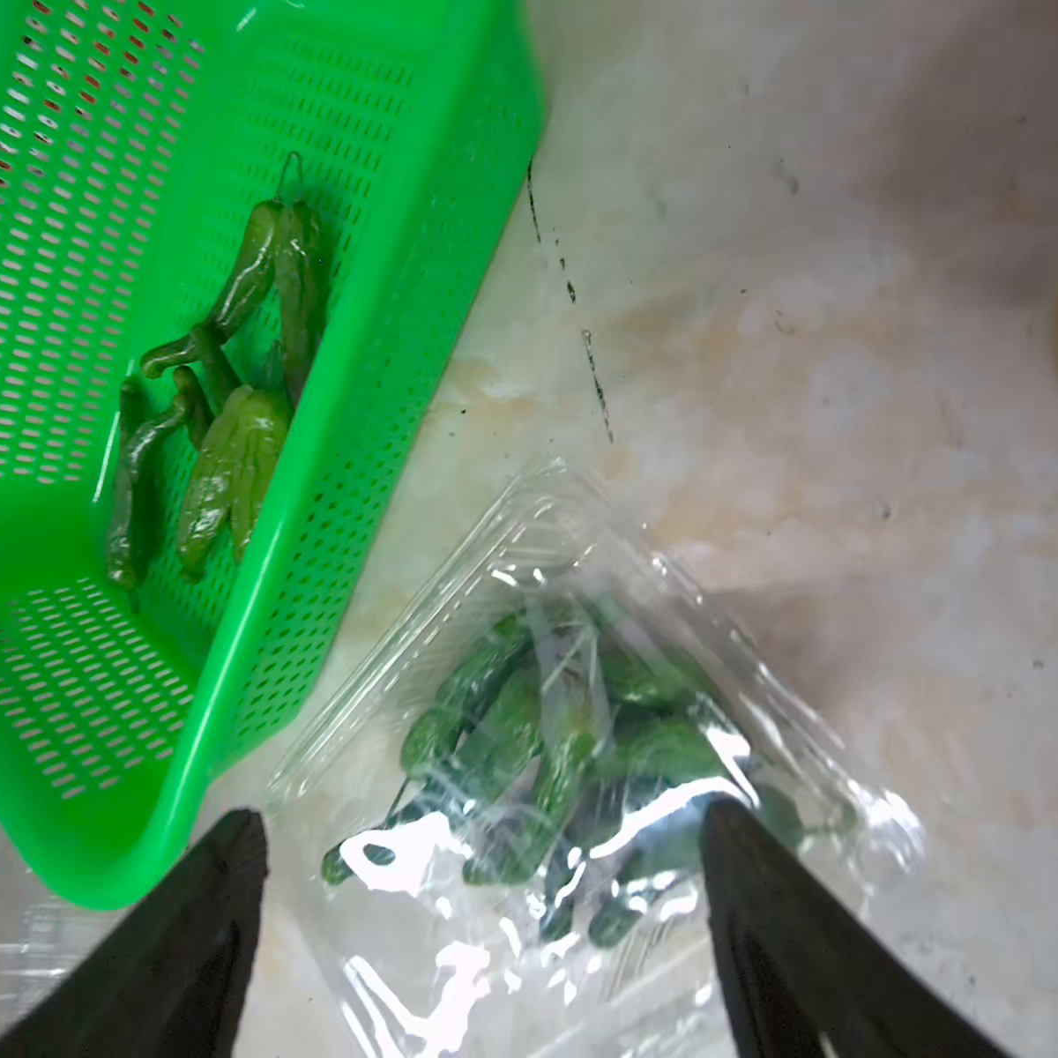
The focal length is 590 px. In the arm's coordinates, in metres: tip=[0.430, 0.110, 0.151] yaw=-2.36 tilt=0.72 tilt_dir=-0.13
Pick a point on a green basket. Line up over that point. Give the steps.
Green basket: pixel (126, 119)
Where the gripper would land: (633, 723)
Gap right in the picture: about -0.244 m
Gap up in the picture: about 0.256 m
Picture right, in the arm's axes = (cos(yaw), sin(yaw)) = (cos(-2.36), sin(-2.36)) = (-0.710, -0.704)
Picture up, in the arm's axes = (-sin(yaw), cos(yaw)) = (0.704, -0.710)
Move = gap right * picture right + gap up * picture up = -0.244 * (-0.710, -0.704) + 0.256 * (0.704, -0.710) = (0.353, -0.010) m
New position = tip + move = (0.430, 0.110) + (0.353, -0.010) = (0.783, 0.100) m
Length of the move = sqrt(0.353^2 + (-0.010)^2) = 0.353 m
Lined up already (within 0.02 m)? 0.353 >= 0.02, so no
